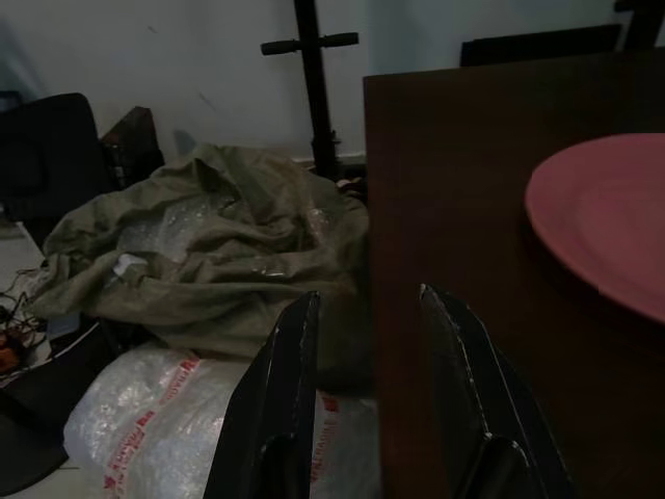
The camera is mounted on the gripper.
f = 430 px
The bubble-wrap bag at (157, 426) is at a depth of 74.9 centimeters.
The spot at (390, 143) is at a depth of 45.6 centimeters.
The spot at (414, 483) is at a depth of 20.5 centimeters.
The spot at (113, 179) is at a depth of 128.7 centimeters.
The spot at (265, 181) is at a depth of 97.8 centimeters.
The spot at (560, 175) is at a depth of 34.7 centimeters.
